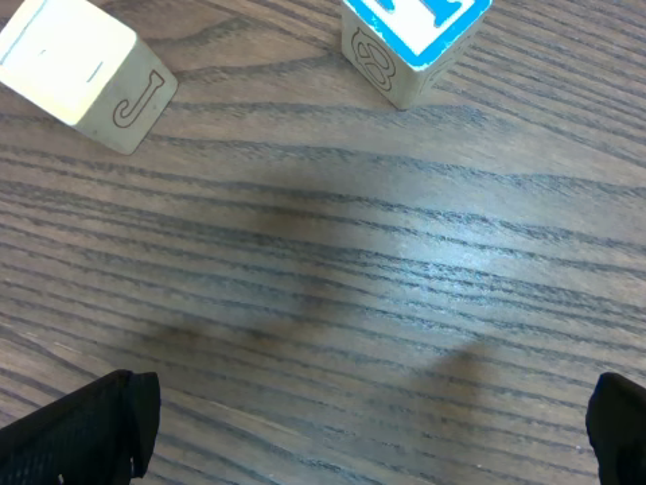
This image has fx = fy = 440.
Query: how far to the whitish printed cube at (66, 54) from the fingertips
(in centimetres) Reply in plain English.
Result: 11.4 cm from the fingertips.
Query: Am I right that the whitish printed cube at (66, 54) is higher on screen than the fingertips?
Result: Yes.
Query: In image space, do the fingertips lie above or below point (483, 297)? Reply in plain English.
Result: The fingertips appear below point (483, 297) in the picture.
